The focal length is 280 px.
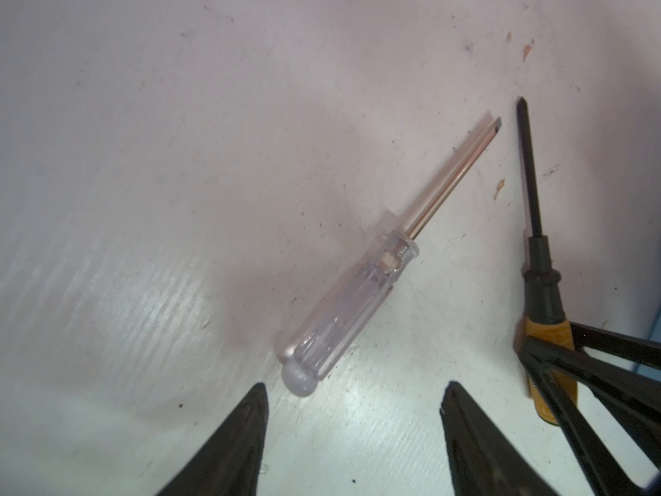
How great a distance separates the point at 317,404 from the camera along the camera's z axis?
12.7 cm

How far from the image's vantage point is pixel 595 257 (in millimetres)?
156

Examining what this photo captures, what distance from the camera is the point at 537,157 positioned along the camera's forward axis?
138 mm

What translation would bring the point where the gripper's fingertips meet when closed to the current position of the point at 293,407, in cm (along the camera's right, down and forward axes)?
(-2.3, 1.6, 3.0)

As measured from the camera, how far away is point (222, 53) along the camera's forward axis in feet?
0.34

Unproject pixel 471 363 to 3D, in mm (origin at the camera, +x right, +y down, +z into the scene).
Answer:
(76, 58, 144)

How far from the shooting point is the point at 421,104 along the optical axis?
4.72 inches

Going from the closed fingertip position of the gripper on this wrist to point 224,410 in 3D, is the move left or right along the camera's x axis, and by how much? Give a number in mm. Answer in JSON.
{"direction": "left", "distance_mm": 50}

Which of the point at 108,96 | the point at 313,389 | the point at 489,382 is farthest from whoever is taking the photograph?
the point at 489,382

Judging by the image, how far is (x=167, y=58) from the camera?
99 mm

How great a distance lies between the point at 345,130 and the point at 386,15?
4.8cm

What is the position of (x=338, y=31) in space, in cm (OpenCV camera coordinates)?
(0.4, -8.0, 10.9)

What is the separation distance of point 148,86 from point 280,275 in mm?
76

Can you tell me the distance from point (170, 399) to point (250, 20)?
0.446 ft

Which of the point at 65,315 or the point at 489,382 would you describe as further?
the point at 489,382

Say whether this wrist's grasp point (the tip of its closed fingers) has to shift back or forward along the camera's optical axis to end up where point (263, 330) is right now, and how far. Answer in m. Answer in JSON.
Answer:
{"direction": "forward", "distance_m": 0.023}

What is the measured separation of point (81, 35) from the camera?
94 millimetres

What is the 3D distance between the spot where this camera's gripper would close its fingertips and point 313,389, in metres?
0.04

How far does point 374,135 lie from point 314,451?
0.14 meters

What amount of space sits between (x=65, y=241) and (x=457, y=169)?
0.15 m

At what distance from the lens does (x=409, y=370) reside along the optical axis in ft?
0.45

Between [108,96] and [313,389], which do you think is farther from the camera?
[313,389]

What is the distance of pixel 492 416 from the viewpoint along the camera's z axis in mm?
152

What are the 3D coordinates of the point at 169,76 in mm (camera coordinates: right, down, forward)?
(-55, -55, 100)

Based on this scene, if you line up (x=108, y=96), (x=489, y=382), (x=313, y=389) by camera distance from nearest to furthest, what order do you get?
(x=108, y=96) → (x=313, y=389) → (x=489, y=382)

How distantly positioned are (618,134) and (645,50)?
0.161 feet
